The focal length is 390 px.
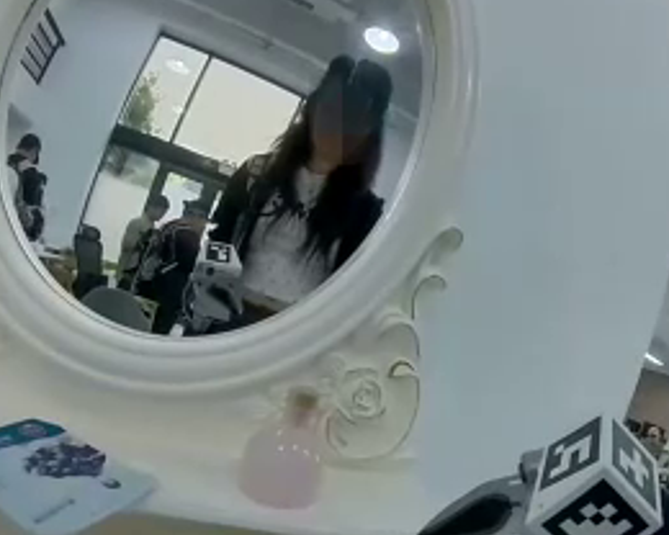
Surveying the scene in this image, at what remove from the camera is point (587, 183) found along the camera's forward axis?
570 millimetres

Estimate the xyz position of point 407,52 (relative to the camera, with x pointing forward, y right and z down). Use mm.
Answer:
(474, 81, -271)

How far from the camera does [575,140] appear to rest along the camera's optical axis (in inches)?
21.86

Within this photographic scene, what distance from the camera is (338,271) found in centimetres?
43.2

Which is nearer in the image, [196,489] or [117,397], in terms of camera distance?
[196,489]

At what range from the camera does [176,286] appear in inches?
16.05

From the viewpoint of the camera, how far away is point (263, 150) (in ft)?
1.45

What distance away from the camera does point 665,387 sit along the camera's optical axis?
155.34 inches

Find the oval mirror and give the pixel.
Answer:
(214, 104)

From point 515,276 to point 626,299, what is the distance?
327 mm

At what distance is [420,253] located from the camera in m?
0.44

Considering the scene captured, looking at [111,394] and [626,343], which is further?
[626,343]

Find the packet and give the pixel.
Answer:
(37,466)

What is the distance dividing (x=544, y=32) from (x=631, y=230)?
0.39 metres

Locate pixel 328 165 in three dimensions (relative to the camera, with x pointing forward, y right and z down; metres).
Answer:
(0.453, -0.009, -0.115)

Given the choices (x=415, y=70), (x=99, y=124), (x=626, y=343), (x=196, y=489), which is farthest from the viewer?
(x=626, y=343)

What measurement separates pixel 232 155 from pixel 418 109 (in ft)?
0.73

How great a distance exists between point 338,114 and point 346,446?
1.264 ft

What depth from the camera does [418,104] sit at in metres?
0.48
